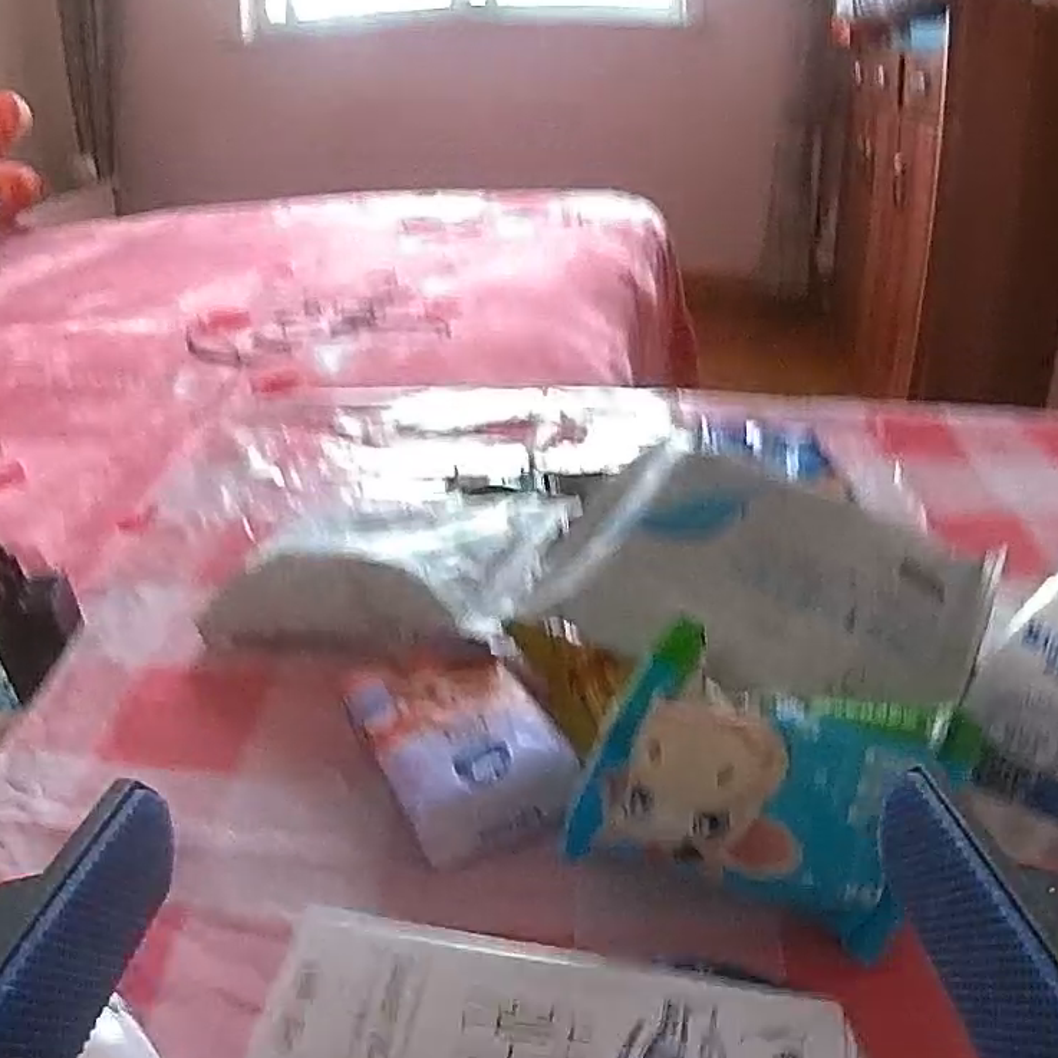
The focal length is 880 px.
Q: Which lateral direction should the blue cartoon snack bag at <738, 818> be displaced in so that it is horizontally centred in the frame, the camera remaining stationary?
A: left
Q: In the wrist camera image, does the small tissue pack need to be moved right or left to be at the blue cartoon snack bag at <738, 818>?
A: right
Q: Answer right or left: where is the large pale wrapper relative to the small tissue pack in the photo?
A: right
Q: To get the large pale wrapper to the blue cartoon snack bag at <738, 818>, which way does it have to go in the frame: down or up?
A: down
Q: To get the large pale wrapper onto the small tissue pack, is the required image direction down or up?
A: down
